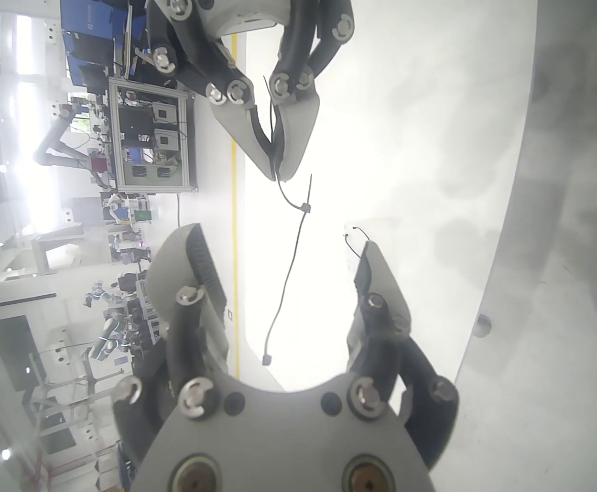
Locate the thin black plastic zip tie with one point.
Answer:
(287, 274)

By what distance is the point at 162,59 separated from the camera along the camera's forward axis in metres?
0.09

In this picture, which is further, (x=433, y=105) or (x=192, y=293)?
(x=433, y=105)

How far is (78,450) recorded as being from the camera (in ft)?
13.45

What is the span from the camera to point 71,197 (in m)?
4.67

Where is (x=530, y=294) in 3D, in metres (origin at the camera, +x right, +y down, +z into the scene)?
(0.723, 0.150, 0.692)

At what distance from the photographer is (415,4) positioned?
0.27 metres

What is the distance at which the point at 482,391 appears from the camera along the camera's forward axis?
0.84 meters

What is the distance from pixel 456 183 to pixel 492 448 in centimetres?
116.1

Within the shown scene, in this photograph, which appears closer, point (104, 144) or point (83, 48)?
point (83, 48)

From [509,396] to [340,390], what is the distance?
3.697 ft

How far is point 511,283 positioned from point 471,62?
77.2 centimetres

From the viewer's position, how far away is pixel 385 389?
0.07 m

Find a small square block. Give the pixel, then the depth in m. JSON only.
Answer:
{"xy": [305, 206], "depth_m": 0.482}

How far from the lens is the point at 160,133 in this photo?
2694 millimetres

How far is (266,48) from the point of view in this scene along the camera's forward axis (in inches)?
20.25

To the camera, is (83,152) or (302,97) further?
(83,152)

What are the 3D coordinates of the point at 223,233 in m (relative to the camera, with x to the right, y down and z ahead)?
(-0.874, -0.148, 2.627)

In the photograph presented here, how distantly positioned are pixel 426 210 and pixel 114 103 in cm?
339.7
